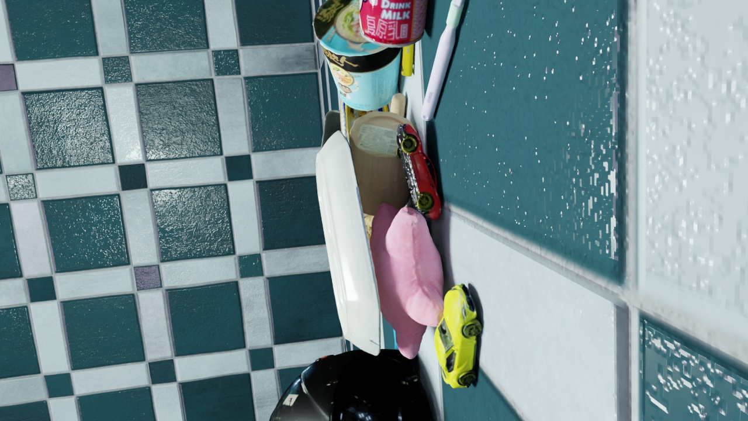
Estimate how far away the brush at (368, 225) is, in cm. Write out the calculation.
Edge pixels: (370, 214), (389, 348)
True size across the line of sight ~ 19.9 cm
Apparent size = sqrt((389 - 370)**2 + (348 - 214)**2) = 135 px
Focal length ~ 540 px
Depth = focal length * true size / apparent size = 540 * 19.9 / 135 = 79.6 cm
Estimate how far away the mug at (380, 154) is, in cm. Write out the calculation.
Edge pixels: (378, 111), (397, 209)
True size across the line of sight ~ 12.5 cm
Apparent size = sqrt((397 - 378)**2 + (209 - 111)**2) = 100 px
Depth = focal length * true size / apparent size = 540 * 12.5 / 100 = 67.5 cm
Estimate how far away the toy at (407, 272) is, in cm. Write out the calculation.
Edge pixels: (386, 203), (413, 358)
True size across the line of sight ~ 17.4 cm
Apparent size = sqrt((413 - 386)**2 + (358 - 203)**2) = 157 px
Depth = focal length * true size / apparent size = 540 * 17.4 / 157 = 59.8 cm
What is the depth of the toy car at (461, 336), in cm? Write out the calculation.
Edge pixels: (463, 284), (452, 388)
True size across the line of sight ~ 9.5 cm
Apparent size = sqrt((463 - 452)**2 + (388 - 284)**2) = 105 px
Depth = focal length * true size / apparent size = 540 * 9.5 / 105 = 48.9 cm
